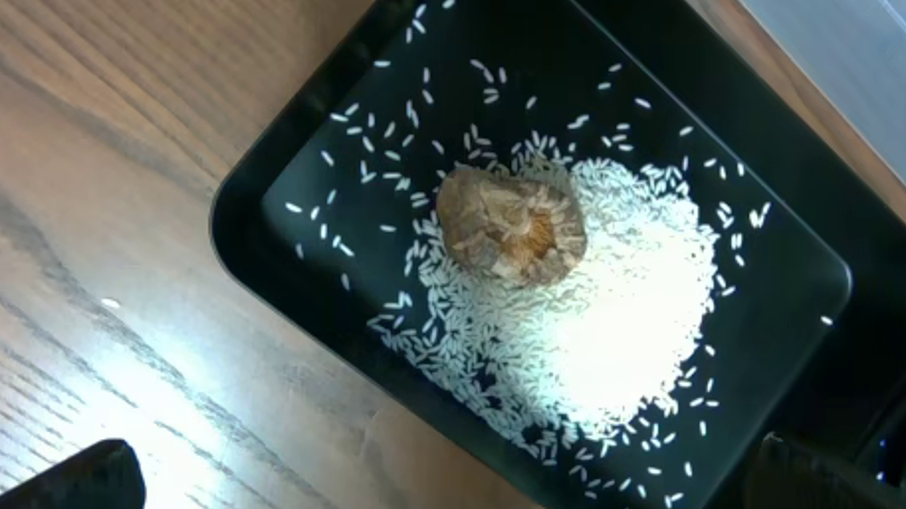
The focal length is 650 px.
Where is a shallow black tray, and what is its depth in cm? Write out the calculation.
Location: (575, 16)
Opposite edges: (451, 436), (734, 56)
Span in the image = √((734 − 451)² + (436 − 56)²) = 474 px
Actual span ≈ 19.4 cm
Depth = focal length × actual span ÷ span in the image = 650 × 19.4 ÷ 474 = 26.6 cm
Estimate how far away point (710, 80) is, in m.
0.272
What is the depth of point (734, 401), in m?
0.305
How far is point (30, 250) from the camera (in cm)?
23.9
